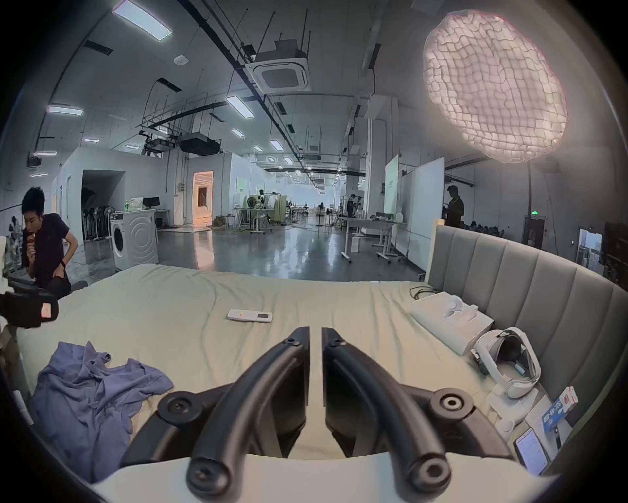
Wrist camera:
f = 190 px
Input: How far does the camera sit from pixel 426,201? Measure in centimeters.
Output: 264.5 centimeters.
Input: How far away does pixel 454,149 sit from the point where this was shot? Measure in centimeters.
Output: 509.1 centimeters.
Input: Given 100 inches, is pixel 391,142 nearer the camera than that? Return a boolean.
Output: False
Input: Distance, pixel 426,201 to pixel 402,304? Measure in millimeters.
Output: 2611 millimeters.
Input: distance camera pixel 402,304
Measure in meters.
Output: 0.752 meters.
